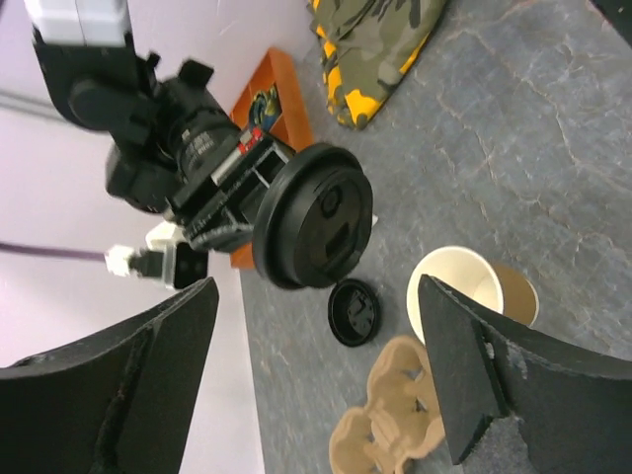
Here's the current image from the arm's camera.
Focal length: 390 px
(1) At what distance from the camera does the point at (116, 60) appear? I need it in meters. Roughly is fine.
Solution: 0.26 m
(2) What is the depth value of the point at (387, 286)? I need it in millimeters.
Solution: 490 mm
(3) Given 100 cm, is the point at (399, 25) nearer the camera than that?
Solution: yes
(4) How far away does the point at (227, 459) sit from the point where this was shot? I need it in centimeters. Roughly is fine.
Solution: 66 cm
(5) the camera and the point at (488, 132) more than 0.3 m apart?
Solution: yes
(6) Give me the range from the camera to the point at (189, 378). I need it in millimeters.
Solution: 118 mm
